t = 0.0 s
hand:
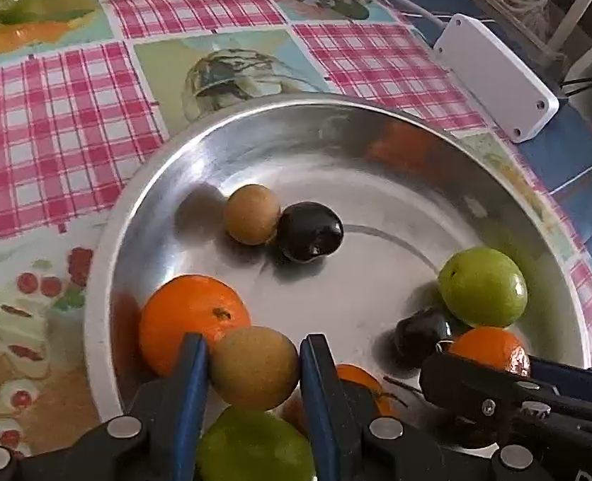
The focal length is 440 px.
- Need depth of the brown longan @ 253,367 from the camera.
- approximately 11.2 cm
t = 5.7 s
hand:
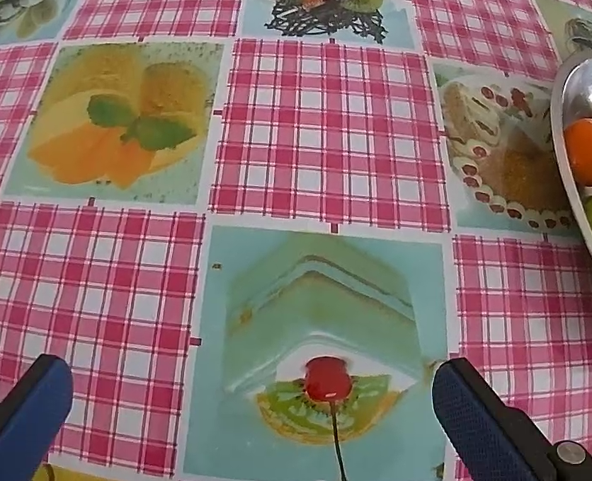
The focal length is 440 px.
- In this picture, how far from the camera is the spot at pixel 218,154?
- approximately 22.0 cm
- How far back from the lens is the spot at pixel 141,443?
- approximately 16.3 cm
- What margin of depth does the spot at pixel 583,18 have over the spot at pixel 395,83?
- approximately 5.6 cm
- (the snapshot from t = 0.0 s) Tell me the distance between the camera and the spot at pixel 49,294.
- approximately 15.7 cm
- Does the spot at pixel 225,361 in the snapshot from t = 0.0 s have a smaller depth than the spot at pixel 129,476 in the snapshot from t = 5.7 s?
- yep
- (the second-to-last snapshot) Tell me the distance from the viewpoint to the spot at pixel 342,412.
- approximately 8.8 cm
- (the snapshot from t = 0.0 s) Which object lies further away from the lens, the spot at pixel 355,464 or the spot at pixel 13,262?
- the spot at pixel 13,262
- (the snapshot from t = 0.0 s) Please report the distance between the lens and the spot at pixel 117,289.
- approximately 13.9 cm
